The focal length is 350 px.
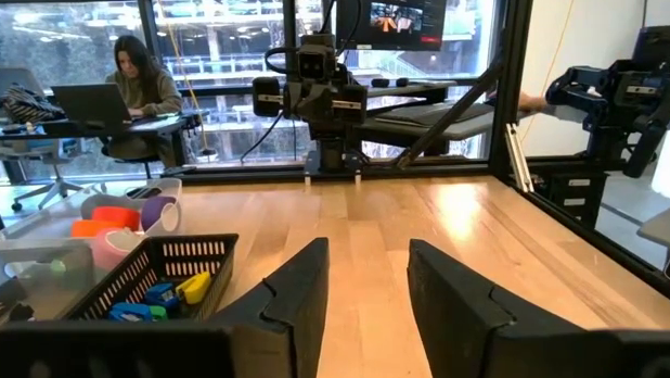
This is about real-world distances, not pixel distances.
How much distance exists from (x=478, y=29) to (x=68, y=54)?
12.005ft

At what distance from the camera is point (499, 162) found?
75.8 centimetres

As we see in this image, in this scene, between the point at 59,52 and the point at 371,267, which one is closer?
the point at 371,267

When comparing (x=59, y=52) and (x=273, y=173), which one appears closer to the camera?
(x=273, y=173)

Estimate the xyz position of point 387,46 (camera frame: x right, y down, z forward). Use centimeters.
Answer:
(18.3, -49.6, 122.4)

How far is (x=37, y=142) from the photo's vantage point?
2851 millimetres

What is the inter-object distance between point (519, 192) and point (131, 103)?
2537mm

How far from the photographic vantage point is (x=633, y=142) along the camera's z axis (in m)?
0.763

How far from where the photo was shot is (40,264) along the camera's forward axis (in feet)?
1.132

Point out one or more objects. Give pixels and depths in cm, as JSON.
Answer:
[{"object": "desk", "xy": [157, 125], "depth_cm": 199.3}]

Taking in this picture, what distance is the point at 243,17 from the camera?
3153 mm

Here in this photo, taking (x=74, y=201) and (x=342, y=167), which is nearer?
(x=74, y=201)

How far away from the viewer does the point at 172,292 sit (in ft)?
1.246

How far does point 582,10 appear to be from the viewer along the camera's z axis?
2.777 m

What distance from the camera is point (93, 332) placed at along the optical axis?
35mm

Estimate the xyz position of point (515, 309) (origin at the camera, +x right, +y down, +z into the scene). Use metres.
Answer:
(0.033, 0.022, 0.063)

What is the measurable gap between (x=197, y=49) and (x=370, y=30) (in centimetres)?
259.1

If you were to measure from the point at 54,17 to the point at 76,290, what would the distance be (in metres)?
3.749
